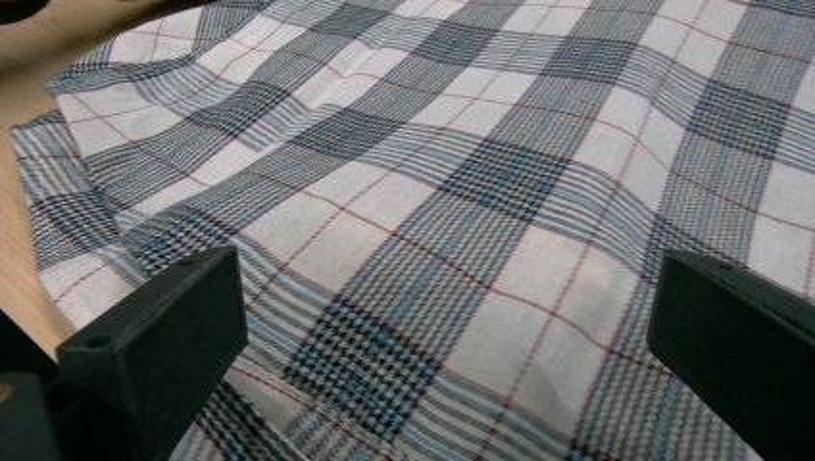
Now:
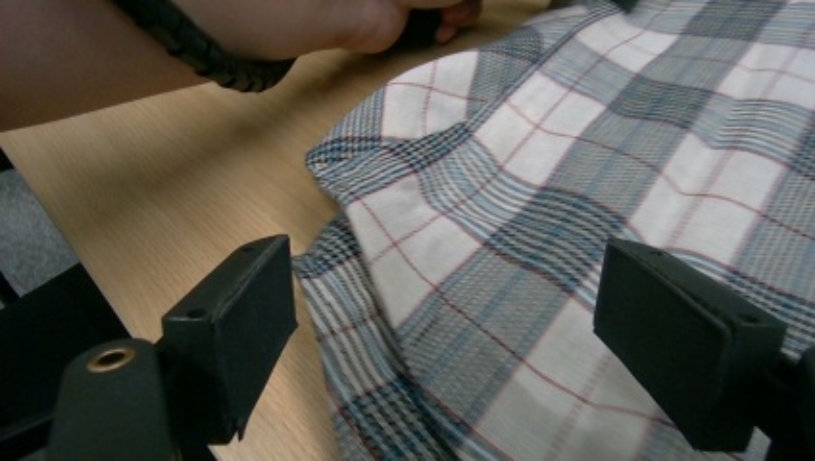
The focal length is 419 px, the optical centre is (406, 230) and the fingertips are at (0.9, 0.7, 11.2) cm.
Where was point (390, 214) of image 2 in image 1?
[100, 102]
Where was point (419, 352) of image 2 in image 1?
[106, 173]
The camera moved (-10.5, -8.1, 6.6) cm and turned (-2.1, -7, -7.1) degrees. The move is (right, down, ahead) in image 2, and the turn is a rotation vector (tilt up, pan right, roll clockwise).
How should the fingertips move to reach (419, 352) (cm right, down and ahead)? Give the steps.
Match in image 1: (106, 173)
Lens distortion: small
With the camera's turn undone = (106, 173) rotated by (2.1, 7, 7.1) degrees = (185, 131)
Parallax in x = 185 - 419 = -234 px
Pixels from centre = 185 - 406 = -221 px
Depth = (focal length · move right - pixels from centre · move ahead) / parallax = (419 · (-10.5) - (-221) · 6.6) / (-234) = (-4399.5 - (-1458.6)) / (-234) = -2940.9 / (-234) = 12.6 cm
Right of the camera = (x - centre x) · depth / focal length = (419 - 406) · 12.6 / 419 = 0.4 cm
Down from the camera = (y - centre y) · depth / focal length = (352 - 230) · 12.6 / 419 = 3.7 cm
Offset = (right, down, depth) - fingertips = (0.4, 3.7, 12.6) - (0.9, 0.7, 11.2) = (-0.5, 3.0, 1.4) cm
If I closed now, would that point be between the fingertips? no
